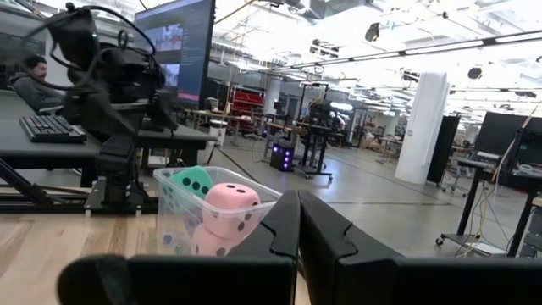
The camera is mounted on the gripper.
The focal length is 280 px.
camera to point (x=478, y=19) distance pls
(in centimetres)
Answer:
Around 447.8 centimetres.
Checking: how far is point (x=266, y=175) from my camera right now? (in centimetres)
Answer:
Its depth is about 454.3 centimetres.
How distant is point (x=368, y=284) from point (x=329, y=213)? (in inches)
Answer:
roughly 1.5 inches
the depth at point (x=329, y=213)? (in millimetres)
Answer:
That's 82 millimetres.
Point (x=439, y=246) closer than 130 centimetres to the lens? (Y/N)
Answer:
N
